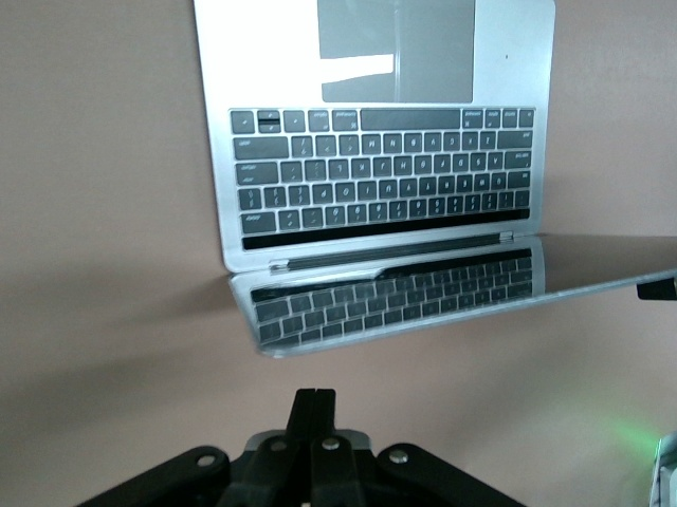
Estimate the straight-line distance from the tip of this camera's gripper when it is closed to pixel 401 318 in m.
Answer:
0.064

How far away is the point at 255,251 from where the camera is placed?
0.323 m

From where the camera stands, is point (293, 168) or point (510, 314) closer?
point (293, 168)

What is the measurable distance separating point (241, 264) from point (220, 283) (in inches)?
0.91

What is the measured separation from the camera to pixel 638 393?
0.535 m

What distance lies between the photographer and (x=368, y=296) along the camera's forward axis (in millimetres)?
240

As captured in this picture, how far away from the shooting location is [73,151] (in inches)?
10.71

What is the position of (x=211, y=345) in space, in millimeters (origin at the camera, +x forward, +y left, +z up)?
(332, 106, -71)

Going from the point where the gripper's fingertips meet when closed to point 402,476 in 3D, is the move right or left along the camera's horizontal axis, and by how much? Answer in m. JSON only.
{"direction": "right", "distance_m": 0.025}

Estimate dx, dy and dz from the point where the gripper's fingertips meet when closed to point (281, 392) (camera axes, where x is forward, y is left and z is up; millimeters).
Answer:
(199, 43, -57)

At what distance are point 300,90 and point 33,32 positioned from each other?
170 millimetres

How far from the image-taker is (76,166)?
0.274 meters

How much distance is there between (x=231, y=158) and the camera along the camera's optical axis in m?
0.302

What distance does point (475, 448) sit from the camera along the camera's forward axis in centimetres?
45.8

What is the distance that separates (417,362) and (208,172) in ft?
0.857

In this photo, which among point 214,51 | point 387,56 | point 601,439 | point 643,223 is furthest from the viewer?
point 601,439

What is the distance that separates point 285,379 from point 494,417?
9.89 inches

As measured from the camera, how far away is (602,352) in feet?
1.616

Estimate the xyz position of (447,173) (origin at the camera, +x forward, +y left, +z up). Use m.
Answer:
(0.364, -0.094, 0.075)

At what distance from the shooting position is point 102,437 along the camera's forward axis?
0.319 m

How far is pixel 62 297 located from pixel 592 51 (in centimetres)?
50.1

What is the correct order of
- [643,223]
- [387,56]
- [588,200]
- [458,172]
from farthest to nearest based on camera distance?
[643,223], [588,200], [458,172], [387,56]

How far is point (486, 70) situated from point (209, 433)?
1.291 ft

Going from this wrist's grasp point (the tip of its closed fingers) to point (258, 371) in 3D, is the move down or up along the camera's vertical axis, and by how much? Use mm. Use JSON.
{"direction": "down", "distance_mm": 35}

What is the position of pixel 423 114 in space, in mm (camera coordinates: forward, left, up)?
(343, -69, 121)

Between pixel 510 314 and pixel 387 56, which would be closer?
pixel 387 56

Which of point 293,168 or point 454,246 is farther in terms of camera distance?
point 454,246
